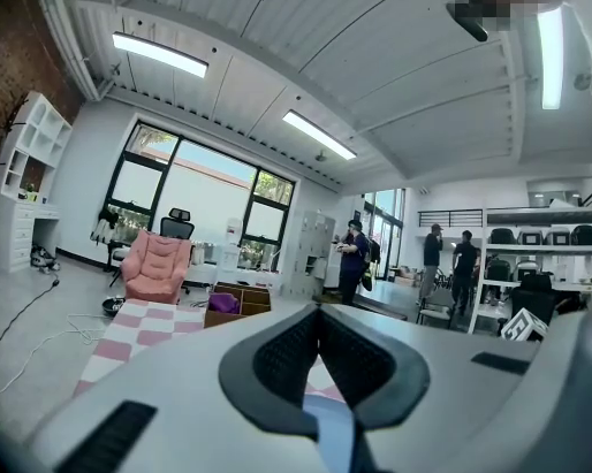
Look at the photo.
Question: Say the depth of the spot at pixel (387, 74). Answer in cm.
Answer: 117.8 centimetres

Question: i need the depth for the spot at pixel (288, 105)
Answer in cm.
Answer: 205.5 centimetres

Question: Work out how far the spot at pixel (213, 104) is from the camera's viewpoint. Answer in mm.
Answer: 2232 millimetres

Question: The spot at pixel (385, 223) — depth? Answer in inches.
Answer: 205.2 inches

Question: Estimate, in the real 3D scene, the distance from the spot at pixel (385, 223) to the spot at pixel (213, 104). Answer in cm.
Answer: 550.1 centimetres

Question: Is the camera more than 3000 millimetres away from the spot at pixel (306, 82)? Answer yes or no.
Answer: No

